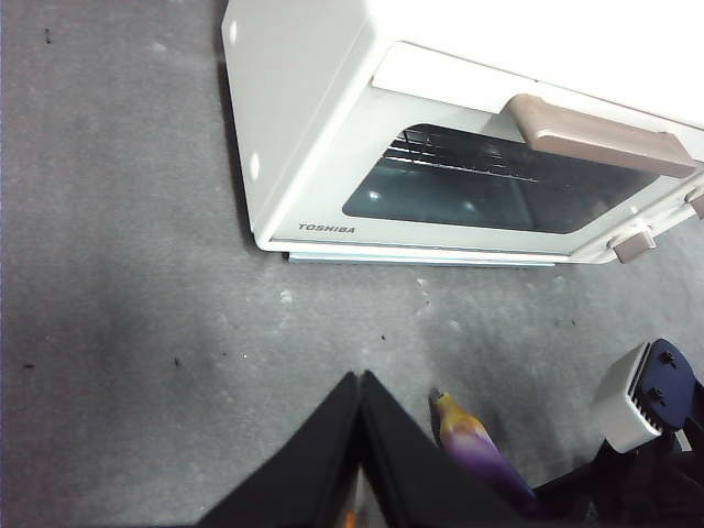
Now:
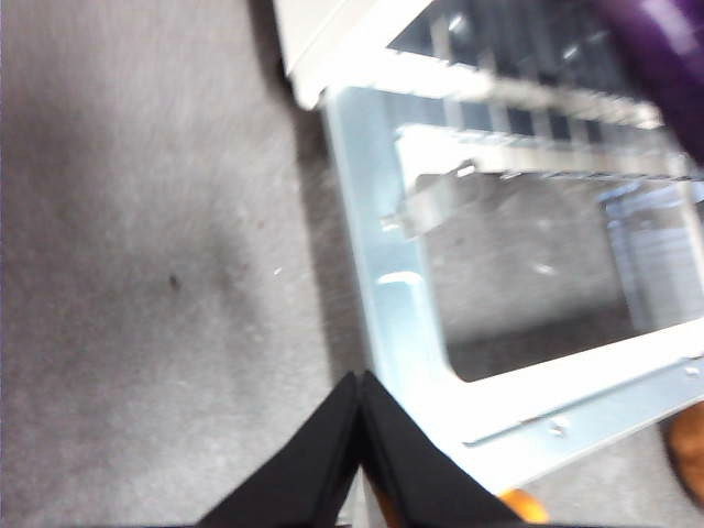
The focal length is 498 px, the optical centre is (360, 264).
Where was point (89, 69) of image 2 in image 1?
[135, 240]
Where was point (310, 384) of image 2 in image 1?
[265, 432]
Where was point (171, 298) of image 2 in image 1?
[174, 373]
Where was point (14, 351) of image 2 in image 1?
[79, 402]
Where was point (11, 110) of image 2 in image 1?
[89, 265]
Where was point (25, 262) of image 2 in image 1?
[90, 350]
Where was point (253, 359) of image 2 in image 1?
[226, 413]
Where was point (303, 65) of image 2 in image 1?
[259, 229]
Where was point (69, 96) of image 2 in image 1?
[123, 256]
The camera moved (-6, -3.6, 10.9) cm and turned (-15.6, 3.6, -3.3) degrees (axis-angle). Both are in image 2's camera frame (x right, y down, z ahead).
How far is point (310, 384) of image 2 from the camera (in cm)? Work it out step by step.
In image 1: (265, 432)
Lens distortion: small
With the camera's turn undone = (265, 432) rotated by (15.6, -3.6, 3.3) degrees = (232, 285)
Shift in y = 285 - 384 = -99 px
Pixels from centre = 285 - 264 = 21 px
Depth = (focal length * move down - pixels from centre * move ahead) / shift = (498 * (-3.6) - 21 * 10.9) / (-99) = (-1792.8 - 228.9) / (-99) = -2021.7 / (-99) = 20.4 cm
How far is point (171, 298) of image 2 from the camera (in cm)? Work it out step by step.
In image 1: (174, 373)
Lens distortion: small
With the camera's turn undone = (174, 373) rotated by (15.6, -3.6, 3.3) degrees = (139, 225)
Shift in y = 225 - 298 = -73 px
Pixels from centre = 225 - 264 = -39 px
Depth = (focal length * move down - pixels from centre * move ahead) / shift = (498 * (-3.6) - (-39) * 10.9) / (-73) = (-1792.8 - (-425.1)) / (-73) = -1367.7 / (-73) = 18.7 cm
